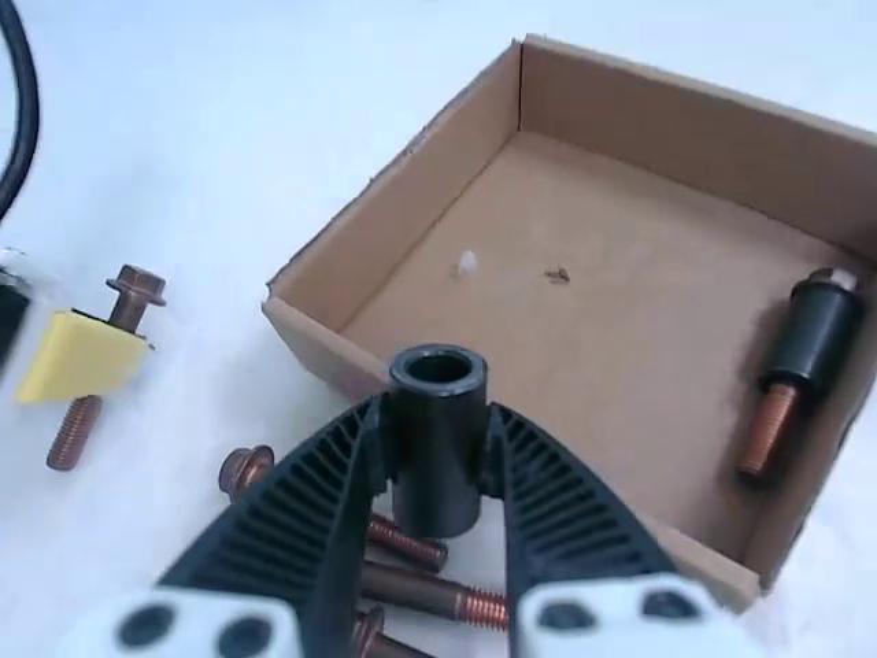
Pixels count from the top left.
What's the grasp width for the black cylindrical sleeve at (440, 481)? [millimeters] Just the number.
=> 19
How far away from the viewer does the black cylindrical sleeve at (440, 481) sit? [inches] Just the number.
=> 4.8
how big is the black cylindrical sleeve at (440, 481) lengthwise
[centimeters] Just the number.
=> 4.0
